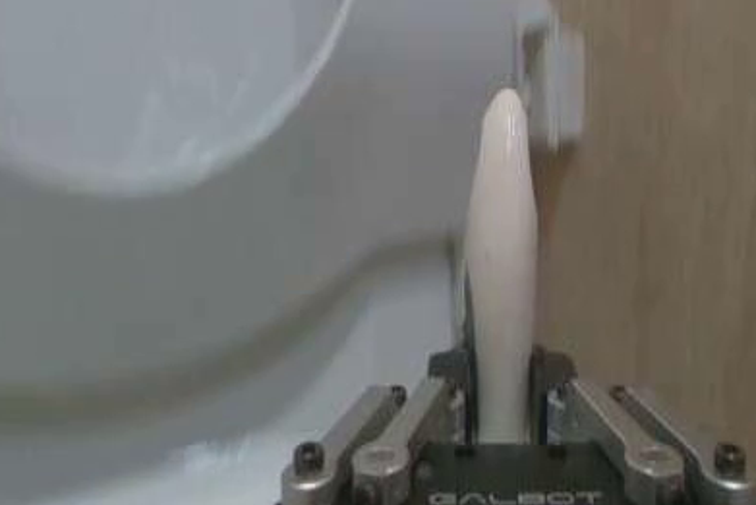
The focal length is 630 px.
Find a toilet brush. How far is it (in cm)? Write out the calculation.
Position in the image: (499, 254)
Endpoints: (463, 266), (536, 266)
Span in the image = 536 − 463 = 73 px
Actual span ≈ 2.2 cm
Depth = focal length × actual span / span in the image = 630 × 2.2 / 73 = 19.0 cm
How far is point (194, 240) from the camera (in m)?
0.241
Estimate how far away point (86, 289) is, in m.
0.224
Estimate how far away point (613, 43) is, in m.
0.662
